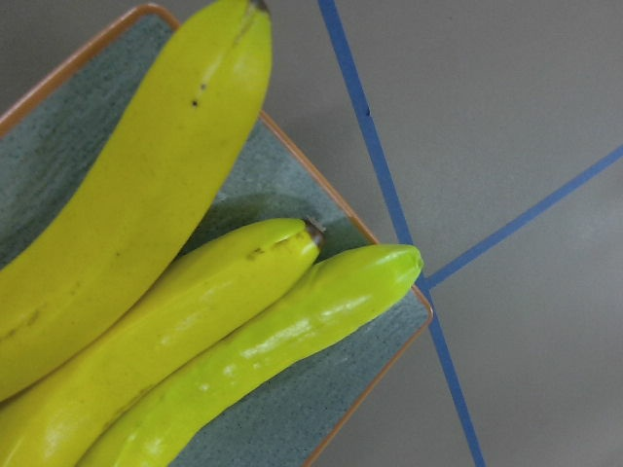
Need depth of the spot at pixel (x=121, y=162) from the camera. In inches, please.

6.2 in

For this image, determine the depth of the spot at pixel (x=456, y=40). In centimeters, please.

29.8 cm

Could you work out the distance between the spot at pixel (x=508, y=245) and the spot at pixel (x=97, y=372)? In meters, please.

0.310 m

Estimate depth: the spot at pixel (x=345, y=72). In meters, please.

0.269 m

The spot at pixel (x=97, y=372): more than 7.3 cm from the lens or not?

Yes

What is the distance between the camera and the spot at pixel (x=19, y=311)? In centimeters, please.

16.0 cm

